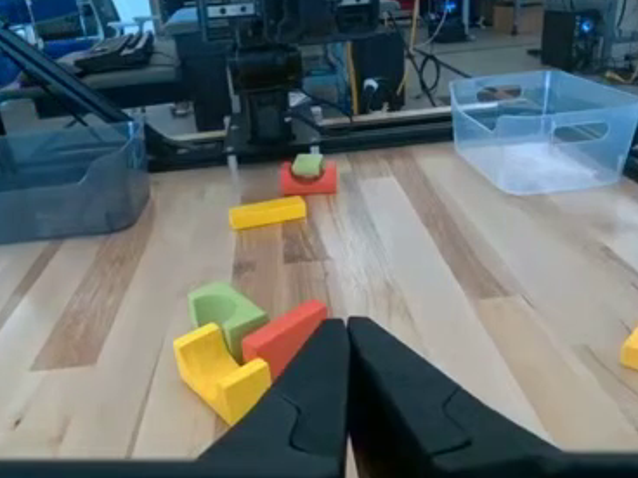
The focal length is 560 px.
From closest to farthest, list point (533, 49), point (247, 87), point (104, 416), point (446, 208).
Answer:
point (104, 416)
point (446, 208)
point (247, 87)
point (533, 49)

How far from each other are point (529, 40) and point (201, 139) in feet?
16.70

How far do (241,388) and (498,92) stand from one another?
53.9 cm

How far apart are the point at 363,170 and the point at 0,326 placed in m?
0.42

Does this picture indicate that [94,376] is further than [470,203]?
No

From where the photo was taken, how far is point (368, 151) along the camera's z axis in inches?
29.10

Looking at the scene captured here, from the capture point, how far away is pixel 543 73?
2.293ft

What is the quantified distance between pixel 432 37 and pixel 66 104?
483.1 cm

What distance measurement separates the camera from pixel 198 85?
43.11 inches

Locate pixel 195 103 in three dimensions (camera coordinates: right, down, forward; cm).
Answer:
(-24.8, -27.0, 111.2)

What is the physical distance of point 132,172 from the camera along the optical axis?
0.58 metres

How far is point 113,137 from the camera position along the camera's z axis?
66.7 centimetres

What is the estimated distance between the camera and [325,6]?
478 millimetres

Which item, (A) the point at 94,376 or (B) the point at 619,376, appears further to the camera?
(A) the point at 94,376

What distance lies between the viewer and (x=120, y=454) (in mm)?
298

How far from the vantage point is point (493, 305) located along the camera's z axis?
0.40 m

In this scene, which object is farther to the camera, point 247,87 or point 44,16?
point 44,16

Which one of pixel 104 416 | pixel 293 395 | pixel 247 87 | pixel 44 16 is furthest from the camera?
pixel 44 16

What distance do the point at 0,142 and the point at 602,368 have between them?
26.18 inches

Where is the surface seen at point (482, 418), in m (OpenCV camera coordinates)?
(0.019, 0.021, 0.067)

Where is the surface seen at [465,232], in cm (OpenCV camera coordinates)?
(12.8, -0.5, 50.5)

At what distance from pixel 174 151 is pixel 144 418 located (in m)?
0.47

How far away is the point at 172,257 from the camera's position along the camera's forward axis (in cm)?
50.7
